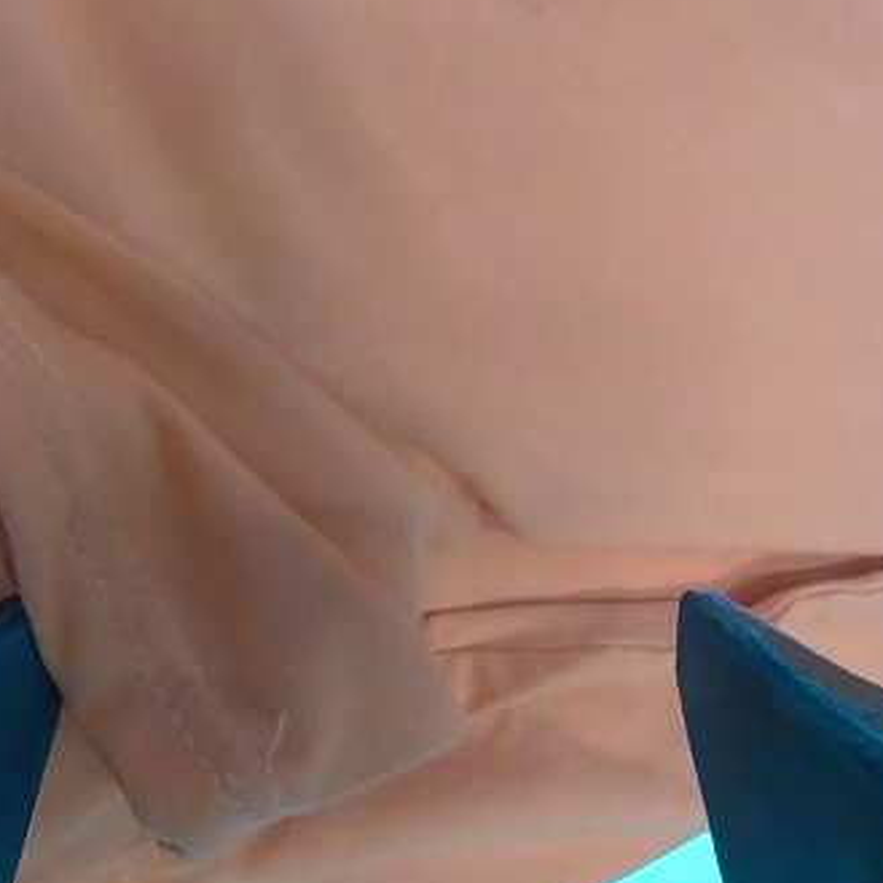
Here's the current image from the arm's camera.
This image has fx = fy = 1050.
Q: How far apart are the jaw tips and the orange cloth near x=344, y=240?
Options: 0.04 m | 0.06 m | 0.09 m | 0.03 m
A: 0.06 m
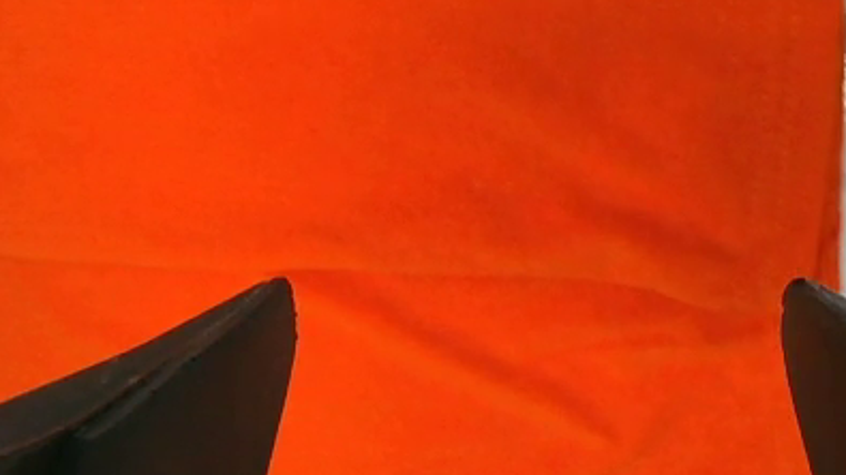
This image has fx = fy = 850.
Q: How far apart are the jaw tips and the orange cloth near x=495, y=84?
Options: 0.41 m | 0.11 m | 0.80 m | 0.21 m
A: 0.11 m
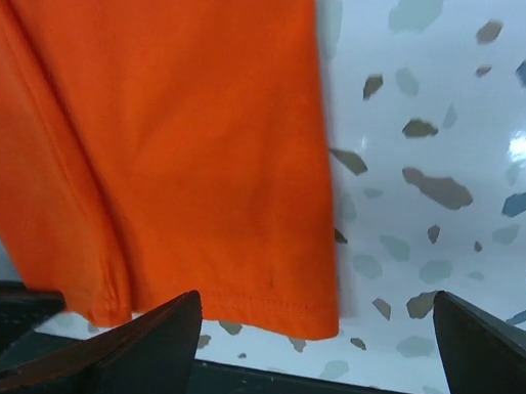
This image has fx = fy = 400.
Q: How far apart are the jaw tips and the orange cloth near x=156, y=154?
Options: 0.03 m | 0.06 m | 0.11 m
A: 0.11 m
